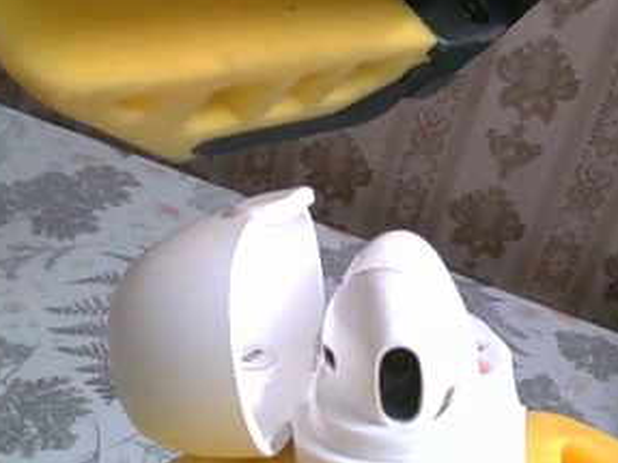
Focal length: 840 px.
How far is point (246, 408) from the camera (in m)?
0.07
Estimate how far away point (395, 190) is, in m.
0.74
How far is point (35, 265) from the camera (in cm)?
55.2
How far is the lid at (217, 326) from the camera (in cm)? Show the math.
Actual span ~ 2.0 cm
Endpoints: (206, 220), (232, 457)
Span in the image = sqrt((232 - 206)**2 + (457 - 220)**2) = 238 px
Distance from the camera = focal length * actual span / span in the image = 840 * 2.0 / 238 = 7.1 cm
